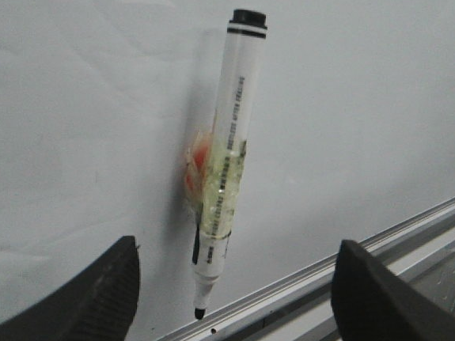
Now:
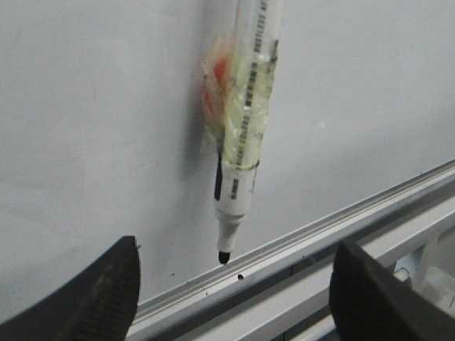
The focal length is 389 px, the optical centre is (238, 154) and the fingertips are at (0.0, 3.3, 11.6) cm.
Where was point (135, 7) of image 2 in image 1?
[133, 114]
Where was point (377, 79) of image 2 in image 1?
[332, 157]
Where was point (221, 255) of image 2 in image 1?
[197, 311]
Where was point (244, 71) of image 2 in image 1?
[219, 163]
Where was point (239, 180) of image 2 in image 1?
[214, 248]
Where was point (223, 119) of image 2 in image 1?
[201, 197]
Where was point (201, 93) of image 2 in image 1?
[183, 176]
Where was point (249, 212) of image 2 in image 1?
[222, 273]
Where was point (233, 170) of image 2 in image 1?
[208, 239]
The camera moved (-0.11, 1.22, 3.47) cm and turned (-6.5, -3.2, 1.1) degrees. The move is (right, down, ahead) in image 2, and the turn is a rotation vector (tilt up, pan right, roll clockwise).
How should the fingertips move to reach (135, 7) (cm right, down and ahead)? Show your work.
Match in image 1: (133, 114)
Lens distortion: small
With the camera's turn undone = (133, 114) rotated by (6.5, 3.2, -1.1) degrees = (153, 71)
Shift in y = 71 - 7 = 64 px
Pixels from centre = 71 - 154 = -83 px
Depth = (focal length * move down - pixels from centre * move ahead) / shift = (389 * 1.22 - (-83) * 3.47) / 64 = (474.58 - (-288.01)) / 64 = 762.59 / 64 = 11.9 cm
Right of the camera = (x - centre x) * depth / focal length = (135 - 238) * 11.9 / 389 = -3.2 cm
Down from the camera = (y - centre y) * depth / focal length = (7 - 154) * 11.9 / 389 = -4.5 cm
Offset = (right, down, depth) - fingertips = (-3.2, -4.5, 11.9) - (0.0, 3.3, 11.6) = (-3.2, -7.8, 0.3) cm
Between the fingers? no
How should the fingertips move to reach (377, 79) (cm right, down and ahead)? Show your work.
Match in image 1: (332, 157)
Lens distortion: small
With the camera's turn undone = (332, 157) rotated by (6.5, 3.2, -1.1) degrees = (356, 110)
Shift in y = 110 - 79 = 31 px
Pixels from centre = 110 - 154 = -44 px
Depth = (focal length * move down - pixels from centre * move ahead) / shift = (389 * 1.22 - (-44) * 3.47) / 31 = (474.58 - (-152.68)) / 31 = 627.26 / 31 = 20.2 cm
Right of the camera = (x - centre x) * depth / focal length = (377 - 238) * 20.2 / 389 = 7.2 cm
Down from the camera = (y - centre y) * depth / focal length = (79 - 154) * 20.2 / 389 = -3.9 cm
Offset = (right, down, depth) - fingertips = (7.2, -3.9, 20.2) - (0.0, 3.3, 11.6) = (7.2, -7.2, 8.6) cm
Between the fingers? no
